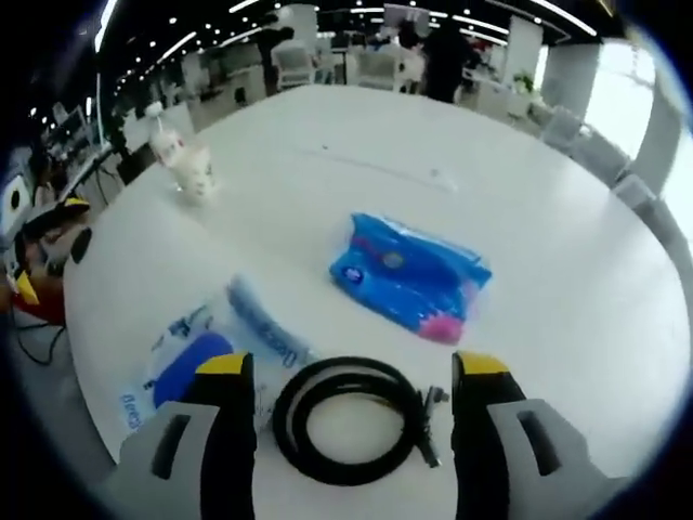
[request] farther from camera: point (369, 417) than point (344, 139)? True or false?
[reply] false
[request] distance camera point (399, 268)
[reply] Looks like 7.9 inches.
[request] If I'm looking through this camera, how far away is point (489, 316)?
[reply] Looks like 7.4 inches.
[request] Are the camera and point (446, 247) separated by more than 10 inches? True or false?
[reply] false
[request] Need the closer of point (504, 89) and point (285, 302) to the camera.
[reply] It's point (285, 302).
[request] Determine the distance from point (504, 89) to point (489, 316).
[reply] About 112.9 inches.
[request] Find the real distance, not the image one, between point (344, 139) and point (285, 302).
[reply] Close to 13.6 inches.
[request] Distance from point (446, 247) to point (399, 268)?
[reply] Roughly 1.9 inches.
